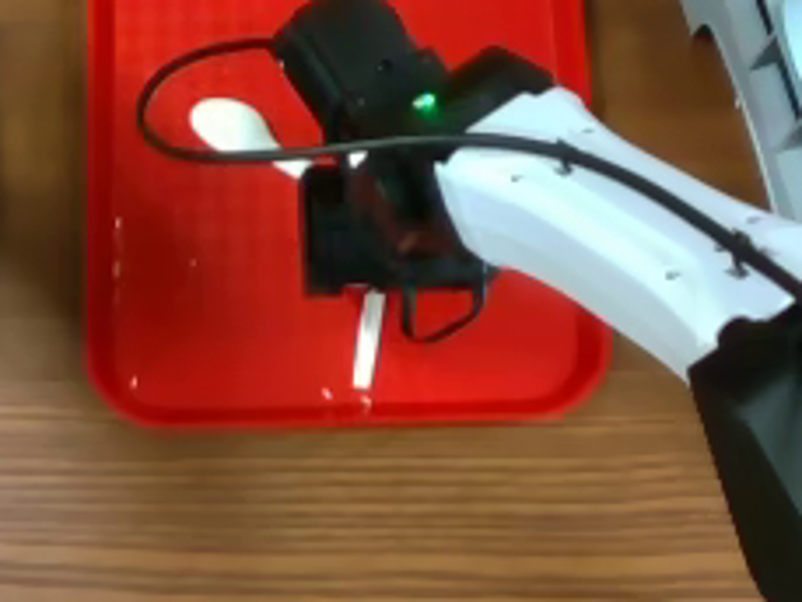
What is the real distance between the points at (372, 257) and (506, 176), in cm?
21.8
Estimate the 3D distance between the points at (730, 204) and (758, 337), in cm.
7.4
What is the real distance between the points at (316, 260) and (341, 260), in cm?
1.3
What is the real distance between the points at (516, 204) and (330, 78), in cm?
16.4
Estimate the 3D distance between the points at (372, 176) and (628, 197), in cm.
13.1
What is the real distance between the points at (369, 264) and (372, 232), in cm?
4.1
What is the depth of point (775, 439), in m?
0.470
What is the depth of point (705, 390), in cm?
48.1
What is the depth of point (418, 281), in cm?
83.0
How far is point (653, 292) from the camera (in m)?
0.536
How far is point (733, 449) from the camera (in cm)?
48.9
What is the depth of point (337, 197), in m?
0.835
